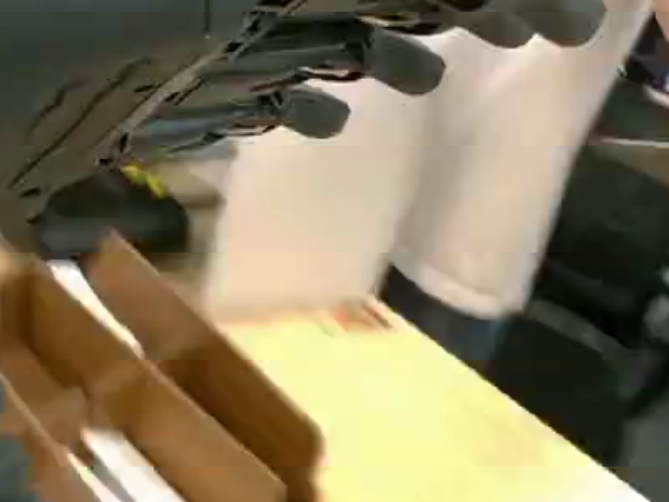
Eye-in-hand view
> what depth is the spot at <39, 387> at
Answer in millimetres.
Approx. 391 mm.
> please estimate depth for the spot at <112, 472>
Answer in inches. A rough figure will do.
Approx. 13 in.
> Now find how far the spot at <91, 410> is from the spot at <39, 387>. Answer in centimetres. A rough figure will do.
Approx. 5 cm.
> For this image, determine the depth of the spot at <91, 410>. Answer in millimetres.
Approx. 356 mm.
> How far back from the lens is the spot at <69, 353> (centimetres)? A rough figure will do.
Approx. 39 cm.
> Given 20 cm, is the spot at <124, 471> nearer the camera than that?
No.
